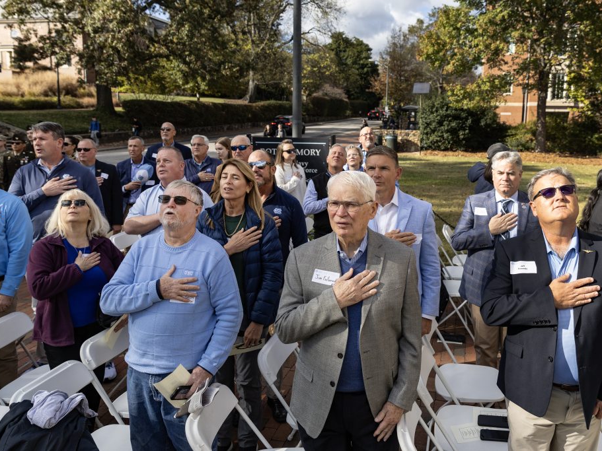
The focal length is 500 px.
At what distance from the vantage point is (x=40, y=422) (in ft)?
6.62

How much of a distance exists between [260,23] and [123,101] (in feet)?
43.6

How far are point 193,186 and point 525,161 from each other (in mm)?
22186

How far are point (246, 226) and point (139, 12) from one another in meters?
28.7

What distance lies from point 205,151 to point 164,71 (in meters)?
29.7

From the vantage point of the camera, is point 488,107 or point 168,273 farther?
point 488,107

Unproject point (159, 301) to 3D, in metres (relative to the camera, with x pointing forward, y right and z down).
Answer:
(2.76, -0.77, 0.42)

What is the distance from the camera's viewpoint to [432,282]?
3.38 m

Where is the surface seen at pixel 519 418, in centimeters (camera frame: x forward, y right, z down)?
(256, 112, 99)

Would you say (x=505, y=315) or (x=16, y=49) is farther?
(x=16, y=49)

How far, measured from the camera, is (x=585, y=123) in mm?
25165

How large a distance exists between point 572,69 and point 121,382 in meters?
25.4

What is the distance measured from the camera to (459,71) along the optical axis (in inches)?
960

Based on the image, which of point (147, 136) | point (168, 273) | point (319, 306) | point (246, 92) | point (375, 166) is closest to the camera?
point (319, 306)

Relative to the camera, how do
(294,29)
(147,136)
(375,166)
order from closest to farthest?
1. (375,166)
2. (294,29)
3. (147,136)

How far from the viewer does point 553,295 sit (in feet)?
7.88

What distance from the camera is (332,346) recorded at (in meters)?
2.36

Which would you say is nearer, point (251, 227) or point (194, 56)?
point (251, 227)

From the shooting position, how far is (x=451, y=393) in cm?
343

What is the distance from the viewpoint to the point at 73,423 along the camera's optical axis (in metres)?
2.09

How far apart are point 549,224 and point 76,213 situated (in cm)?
309

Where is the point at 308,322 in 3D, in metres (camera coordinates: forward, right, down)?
(2.33, 0.03, 0.45)

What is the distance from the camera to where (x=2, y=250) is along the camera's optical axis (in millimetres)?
4216
